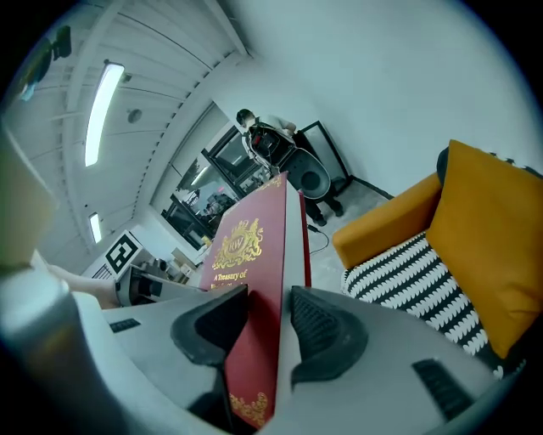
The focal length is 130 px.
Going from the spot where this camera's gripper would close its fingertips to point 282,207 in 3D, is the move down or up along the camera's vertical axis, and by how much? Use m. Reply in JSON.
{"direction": "up", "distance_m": 0.065}

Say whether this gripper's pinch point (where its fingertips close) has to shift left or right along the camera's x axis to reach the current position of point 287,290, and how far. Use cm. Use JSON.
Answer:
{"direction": "right", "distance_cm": 2.0}

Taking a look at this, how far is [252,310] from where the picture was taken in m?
0.101

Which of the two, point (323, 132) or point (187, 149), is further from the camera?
point (187, 149)

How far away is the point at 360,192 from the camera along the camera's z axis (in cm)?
136.7

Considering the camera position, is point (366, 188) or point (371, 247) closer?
point (371, 247)

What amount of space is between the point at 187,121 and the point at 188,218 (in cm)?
208.9

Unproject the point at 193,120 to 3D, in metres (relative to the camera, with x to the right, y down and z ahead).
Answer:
(-1.336, -1.682, 1.675)

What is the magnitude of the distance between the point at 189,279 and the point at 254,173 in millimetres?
3177

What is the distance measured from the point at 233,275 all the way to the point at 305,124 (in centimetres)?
194.0

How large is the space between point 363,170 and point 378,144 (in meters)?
0.515

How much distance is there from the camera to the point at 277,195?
148 millimetres

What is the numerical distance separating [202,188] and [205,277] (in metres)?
2.808

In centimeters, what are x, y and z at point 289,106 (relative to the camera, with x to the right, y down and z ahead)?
(23.1, -146.1, 135.6)

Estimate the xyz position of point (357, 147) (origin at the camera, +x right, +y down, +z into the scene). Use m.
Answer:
(0.847, -0.705, 1.038)

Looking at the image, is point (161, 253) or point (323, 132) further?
point (161, 253)

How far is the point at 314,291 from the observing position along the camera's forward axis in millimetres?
85

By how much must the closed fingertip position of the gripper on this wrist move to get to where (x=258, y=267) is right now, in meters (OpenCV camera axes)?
(-0.006, -0.008, 0.008)

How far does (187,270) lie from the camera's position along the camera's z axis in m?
2.950

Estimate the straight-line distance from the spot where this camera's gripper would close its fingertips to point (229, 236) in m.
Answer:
0.074

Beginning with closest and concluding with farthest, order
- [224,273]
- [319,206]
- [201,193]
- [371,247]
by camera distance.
[224,273] → [371,247] → [319,206] → [201,193]

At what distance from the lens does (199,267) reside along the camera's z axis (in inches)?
122.69

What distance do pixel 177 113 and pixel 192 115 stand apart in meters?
0.248

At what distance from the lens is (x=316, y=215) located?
4.555 feet

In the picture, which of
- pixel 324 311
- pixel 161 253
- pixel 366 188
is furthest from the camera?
pixel 161 253

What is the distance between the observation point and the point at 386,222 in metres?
0.381

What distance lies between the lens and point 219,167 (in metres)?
2.218
